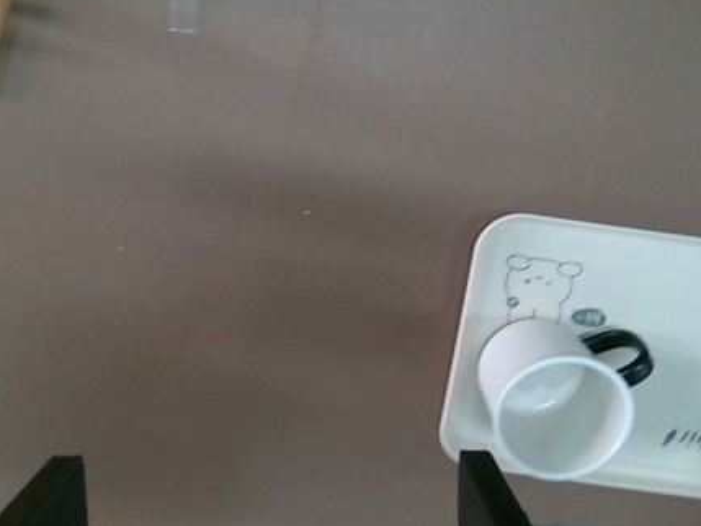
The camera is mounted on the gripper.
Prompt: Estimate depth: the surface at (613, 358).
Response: Approx. 51.3 centimetres.

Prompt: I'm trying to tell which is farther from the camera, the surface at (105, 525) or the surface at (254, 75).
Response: The surface at (105, 525).

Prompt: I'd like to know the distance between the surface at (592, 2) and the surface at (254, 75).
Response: Approx. 25.0 centimetres.

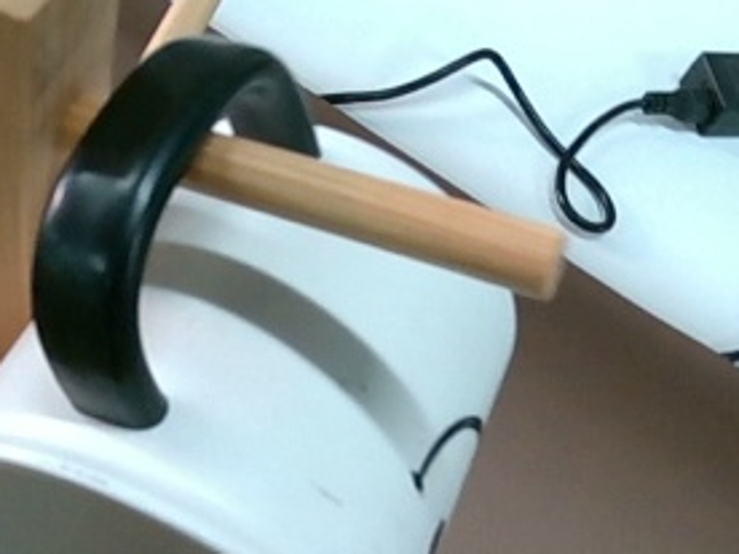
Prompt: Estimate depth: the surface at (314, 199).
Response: Approx. 14.2 centimetres.

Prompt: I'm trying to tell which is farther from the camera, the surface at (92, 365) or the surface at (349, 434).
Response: The surface at (349, 434).

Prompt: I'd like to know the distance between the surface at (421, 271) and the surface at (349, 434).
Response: Approx. 3.5 centimetres.

